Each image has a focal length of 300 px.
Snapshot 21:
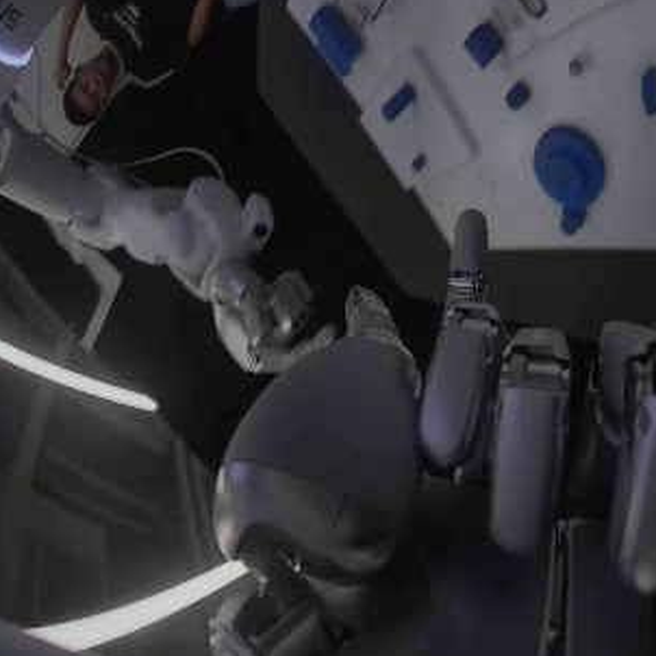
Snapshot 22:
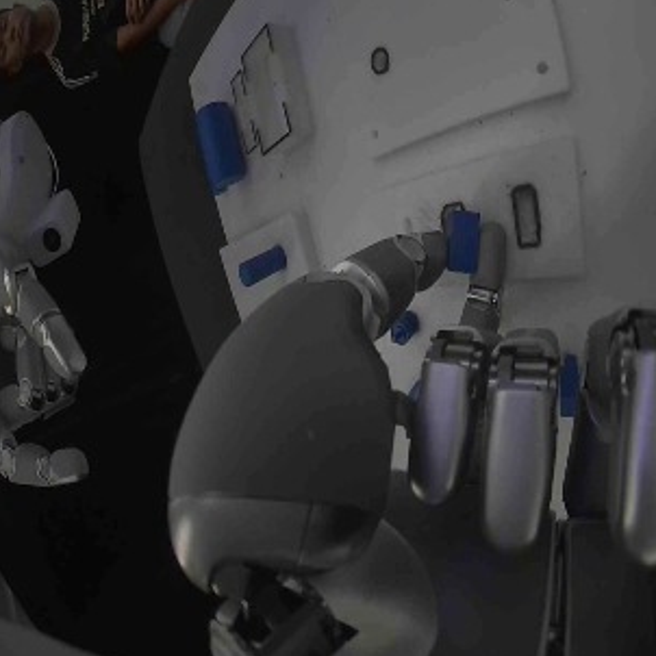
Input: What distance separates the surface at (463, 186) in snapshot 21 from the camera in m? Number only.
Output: 0.298
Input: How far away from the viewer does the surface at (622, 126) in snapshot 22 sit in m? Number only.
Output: 0.068
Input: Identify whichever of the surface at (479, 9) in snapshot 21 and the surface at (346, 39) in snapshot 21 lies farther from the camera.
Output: surface at (346, 39) in snapshot 21
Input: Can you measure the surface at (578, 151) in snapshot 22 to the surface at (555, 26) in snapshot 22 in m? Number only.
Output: 0.046
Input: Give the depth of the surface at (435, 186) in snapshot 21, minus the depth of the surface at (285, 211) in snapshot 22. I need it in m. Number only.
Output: 0.104
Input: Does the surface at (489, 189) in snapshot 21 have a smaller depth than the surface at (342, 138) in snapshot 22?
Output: No
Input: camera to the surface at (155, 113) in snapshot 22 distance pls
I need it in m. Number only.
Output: 0.407
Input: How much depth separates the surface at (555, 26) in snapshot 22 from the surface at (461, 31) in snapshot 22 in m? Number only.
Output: 0.028
